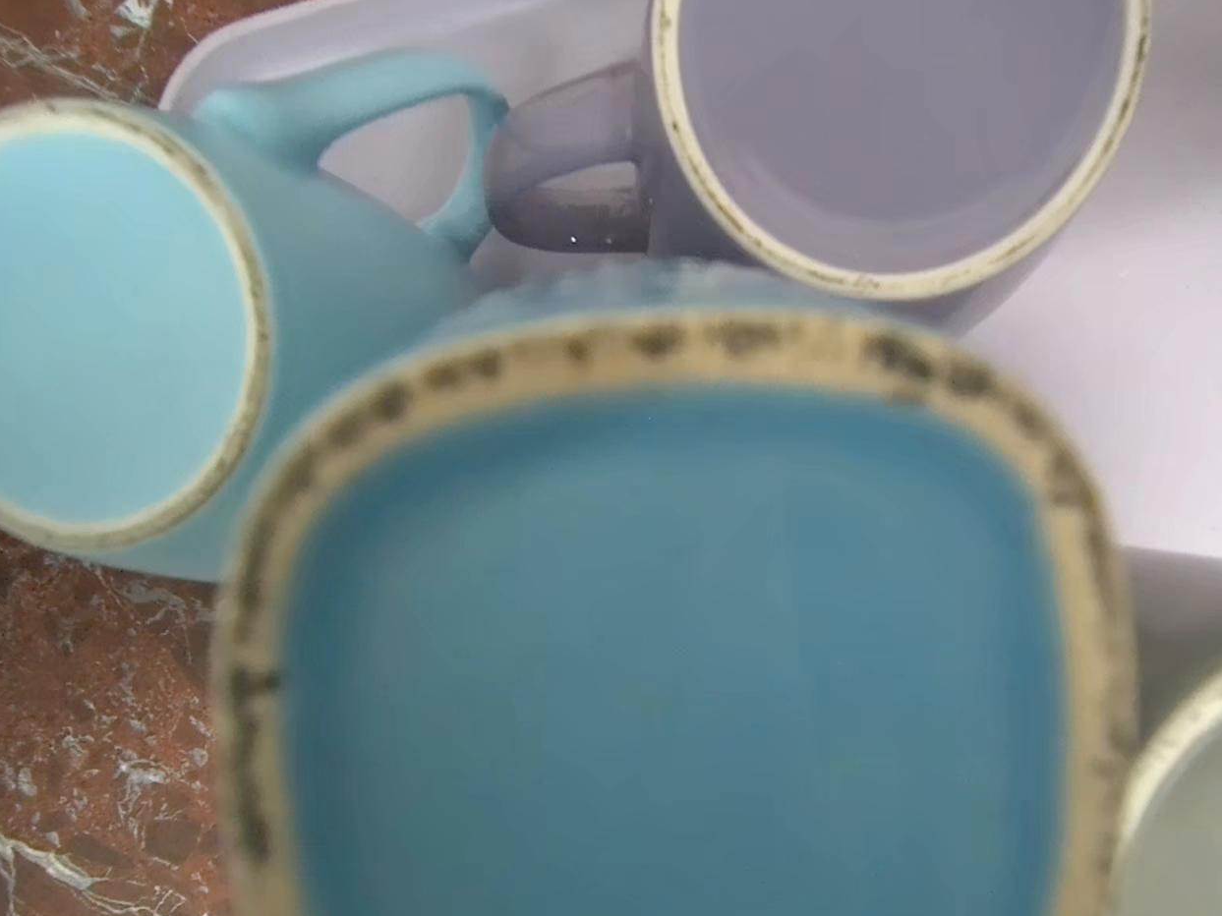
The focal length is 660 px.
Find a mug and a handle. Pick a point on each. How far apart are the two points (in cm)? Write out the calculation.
Mug: pixel (865, 116), depth: about 10.2 cm
Handle: pixel (295, 112), depth: about 10.3 cm
Gap across the image: about 8.9 cm
Depth gap = 10.3 - 10.2 = 0.1 cm
Distance = sqrt(gap across the image^2 + depth gap^2) = sqrt(8.9^2 + 0.1^2) = 8.9 cm
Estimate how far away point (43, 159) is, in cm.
8.8
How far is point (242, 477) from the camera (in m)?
0.093
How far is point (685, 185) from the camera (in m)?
0.104
